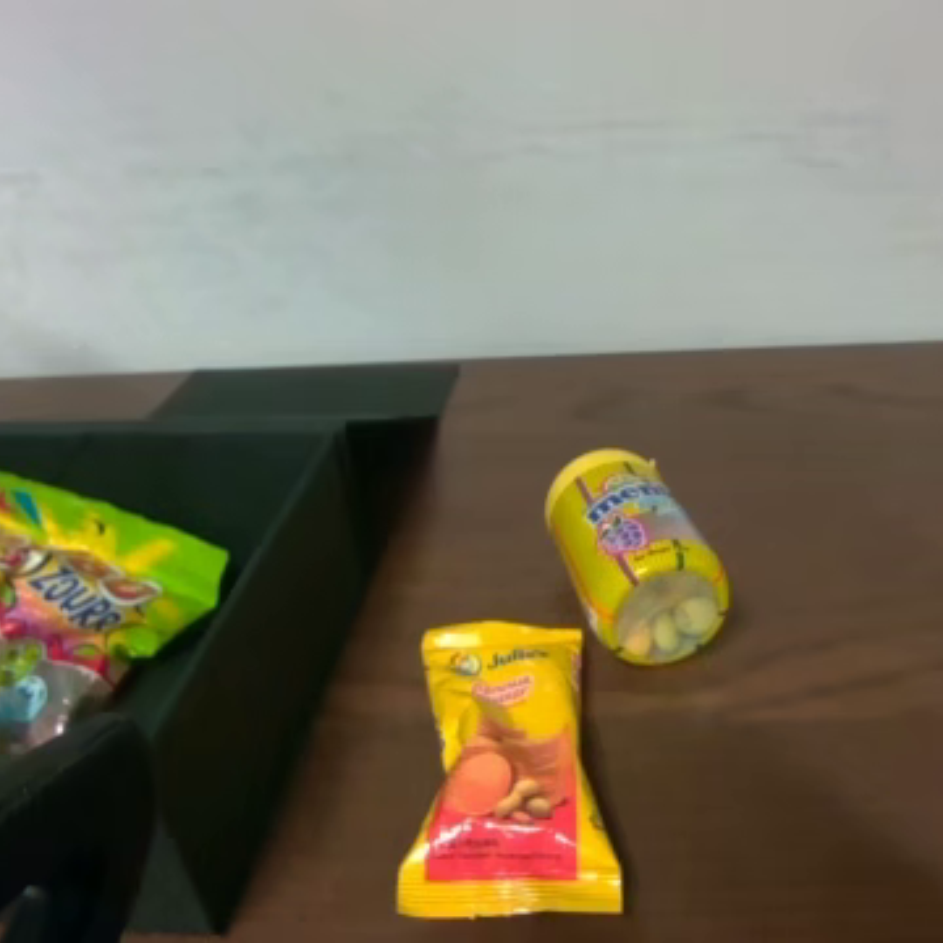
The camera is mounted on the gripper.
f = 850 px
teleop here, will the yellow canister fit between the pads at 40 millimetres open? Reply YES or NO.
NO.

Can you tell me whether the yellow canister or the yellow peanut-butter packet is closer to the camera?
The yellow peanut-butter packet.

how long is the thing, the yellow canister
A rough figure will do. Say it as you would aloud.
Ninety-five millimetres.

